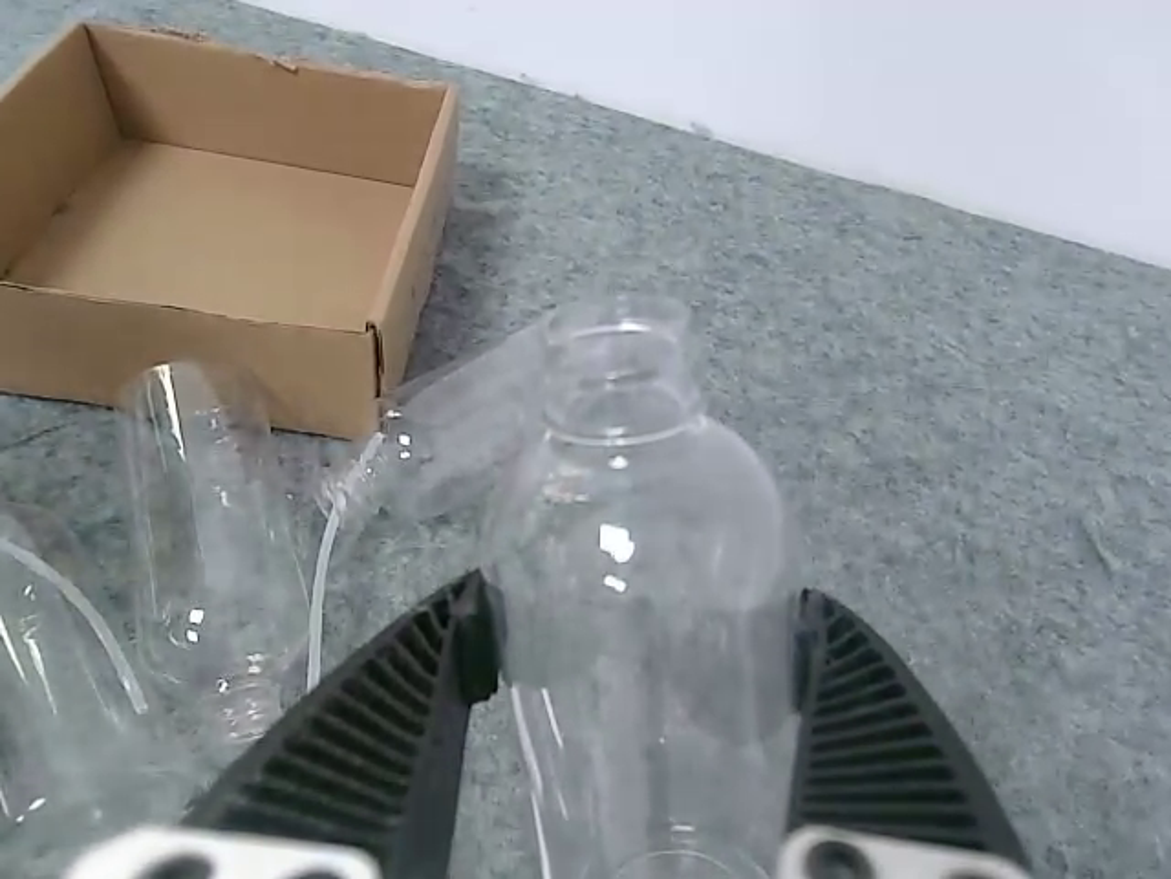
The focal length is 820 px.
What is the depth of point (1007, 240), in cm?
43.6
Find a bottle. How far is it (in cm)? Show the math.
Position in the image: (222, 599)
Edges: (203, 364), (231, 746)
Apparent size = sqrt((231 - 203)^2 + (746 - 364)^2) = 383 px
True size ≈ 11.2 cm
Depth = focal length * true size / apparent size = 820 * 11.2 / 383 = 24.0 cm
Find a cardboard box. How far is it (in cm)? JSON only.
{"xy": [213, 202], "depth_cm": 34.4}
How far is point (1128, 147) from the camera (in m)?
0.42
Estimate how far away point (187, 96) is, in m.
0.34
